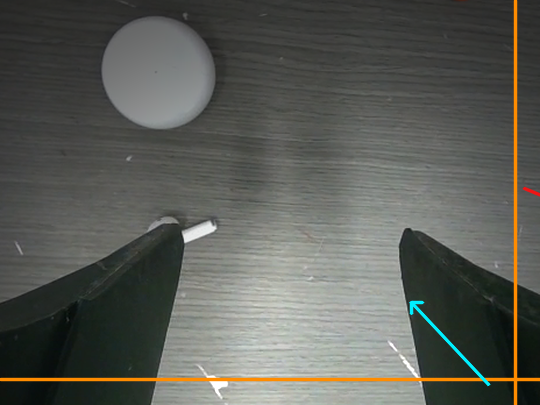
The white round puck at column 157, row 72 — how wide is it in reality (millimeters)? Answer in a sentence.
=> The white round puck at column 157, row 72 measures 49 mm across.
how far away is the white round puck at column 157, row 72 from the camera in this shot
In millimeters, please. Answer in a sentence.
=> By my estimate, the white round puck at column 157, row 72 is 198 mm from the camera.
